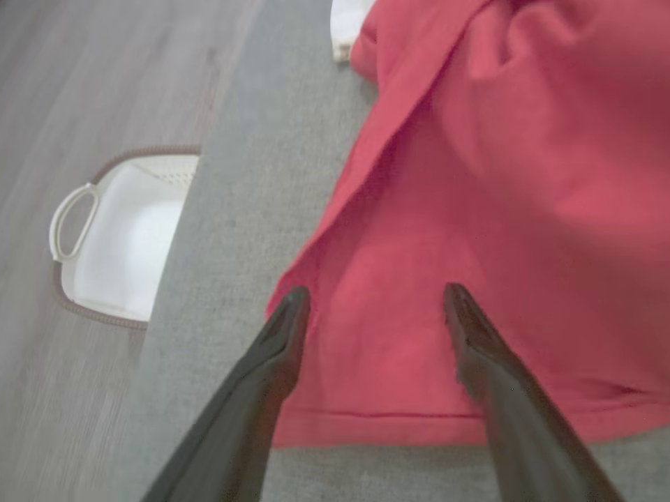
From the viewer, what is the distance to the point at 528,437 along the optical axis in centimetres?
5.7

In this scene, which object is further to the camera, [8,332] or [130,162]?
[8,332]

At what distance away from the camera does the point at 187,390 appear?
0.141 m

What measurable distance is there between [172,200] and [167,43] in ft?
1.722

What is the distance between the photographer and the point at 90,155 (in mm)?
793

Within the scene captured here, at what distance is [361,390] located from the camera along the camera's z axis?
98mm

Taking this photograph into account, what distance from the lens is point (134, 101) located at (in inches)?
32.19

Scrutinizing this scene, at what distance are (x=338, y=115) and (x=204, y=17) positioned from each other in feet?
2.998

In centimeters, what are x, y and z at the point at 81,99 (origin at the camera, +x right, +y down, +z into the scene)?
(-60.3, -36.3, 87.7)

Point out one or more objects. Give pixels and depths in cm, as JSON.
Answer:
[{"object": "white basket", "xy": [116, 257], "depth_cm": 53.4}]

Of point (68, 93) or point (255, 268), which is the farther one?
point (68, 93)

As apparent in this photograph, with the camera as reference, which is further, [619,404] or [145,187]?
[145,187]

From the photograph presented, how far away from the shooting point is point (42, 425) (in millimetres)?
568

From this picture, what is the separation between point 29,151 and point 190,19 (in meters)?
0.494

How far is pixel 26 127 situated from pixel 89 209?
0.591 meters

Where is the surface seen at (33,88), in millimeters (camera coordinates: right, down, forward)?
(-784, -426, 957)

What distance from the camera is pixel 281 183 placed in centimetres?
15.9

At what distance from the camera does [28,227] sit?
76.6cm
